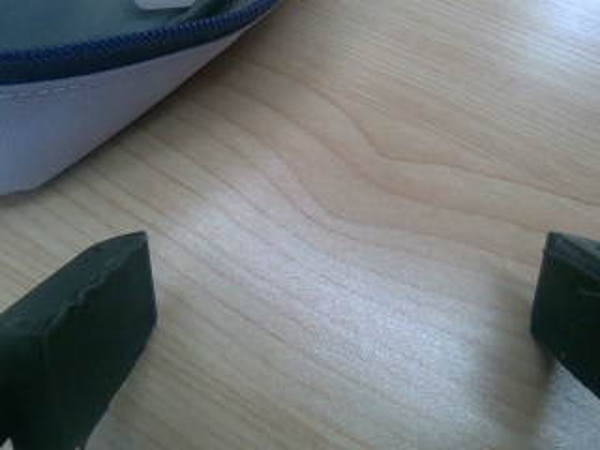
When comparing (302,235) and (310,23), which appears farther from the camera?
(310,23)

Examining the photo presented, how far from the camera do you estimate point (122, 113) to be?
0.356ft

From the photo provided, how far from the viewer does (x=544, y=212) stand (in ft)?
0.359

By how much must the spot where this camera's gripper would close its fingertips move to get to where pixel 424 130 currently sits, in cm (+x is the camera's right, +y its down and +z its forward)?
(2.7, -3.7, 1.1)

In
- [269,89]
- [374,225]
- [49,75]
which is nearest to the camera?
[49,75]

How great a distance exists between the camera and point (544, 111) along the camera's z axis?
126 mm

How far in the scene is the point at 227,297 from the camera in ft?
0.330

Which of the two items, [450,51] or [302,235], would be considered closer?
[302,235]

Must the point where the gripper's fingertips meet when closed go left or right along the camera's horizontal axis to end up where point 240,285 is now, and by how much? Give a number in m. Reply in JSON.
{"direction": "left", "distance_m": 0.025}

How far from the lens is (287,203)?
112mm

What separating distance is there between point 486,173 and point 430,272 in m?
0.036

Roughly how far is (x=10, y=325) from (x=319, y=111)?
0.098 metres

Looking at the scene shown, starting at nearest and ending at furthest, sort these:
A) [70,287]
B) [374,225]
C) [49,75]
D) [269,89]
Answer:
[70,287], [49,75], [374,225], [269,89]

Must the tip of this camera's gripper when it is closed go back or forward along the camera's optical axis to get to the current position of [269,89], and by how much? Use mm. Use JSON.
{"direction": "forward", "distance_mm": 20}

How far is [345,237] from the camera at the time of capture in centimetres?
10.7

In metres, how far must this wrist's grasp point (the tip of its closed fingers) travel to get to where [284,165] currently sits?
0.030

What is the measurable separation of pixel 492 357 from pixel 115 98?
0.110 m

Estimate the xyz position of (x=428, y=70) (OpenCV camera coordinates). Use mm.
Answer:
(43, -52, 135)

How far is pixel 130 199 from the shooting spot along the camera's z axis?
0.114m

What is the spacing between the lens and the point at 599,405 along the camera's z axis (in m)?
0.087

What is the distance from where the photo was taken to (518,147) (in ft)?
0.392

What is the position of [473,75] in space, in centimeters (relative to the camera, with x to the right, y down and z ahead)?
(5.7, -4.9, 13.3)

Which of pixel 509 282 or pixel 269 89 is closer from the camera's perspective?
pixel 509 282

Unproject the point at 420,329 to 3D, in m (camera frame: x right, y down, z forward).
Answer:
(0.029, 0.025, 0.096)

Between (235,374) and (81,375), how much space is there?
3.7 cm

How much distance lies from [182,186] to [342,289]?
5.3 centimetres

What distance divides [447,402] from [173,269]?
0.072 metres
